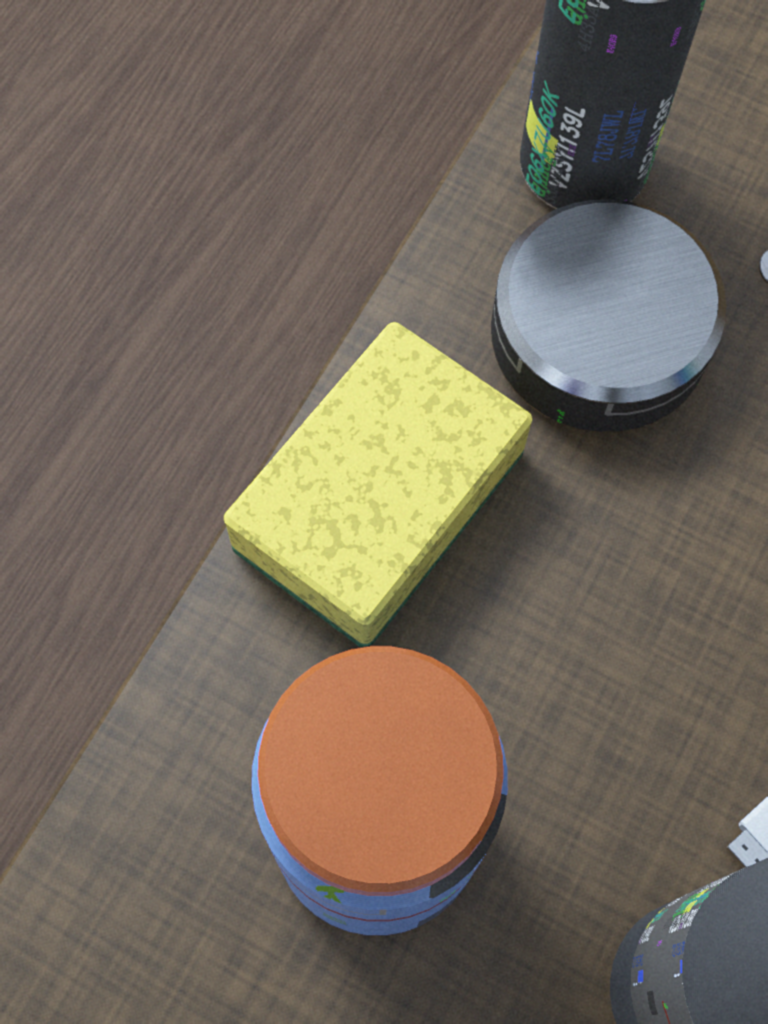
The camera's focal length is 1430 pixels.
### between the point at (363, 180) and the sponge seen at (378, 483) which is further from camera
It would be the point at (363, 180).

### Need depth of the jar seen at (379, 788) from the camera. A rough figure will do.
I'd estimate 37cm.

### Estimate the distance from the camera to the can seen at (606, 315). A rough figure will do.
About 52cm.

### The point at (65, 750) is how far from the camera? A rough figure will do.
114cm from the camera.

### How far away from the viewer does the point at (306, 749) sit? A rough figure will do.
It's roughly 38cm from the lens.

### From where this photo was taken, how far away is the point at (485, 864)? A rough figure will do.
Roughly 49cm.

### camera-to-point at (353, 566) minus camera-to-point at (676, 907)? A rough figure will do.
The gap is 7cm.

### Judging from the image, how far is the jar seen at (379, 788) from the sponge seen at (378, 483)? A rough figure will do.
They're about 15cm apart.

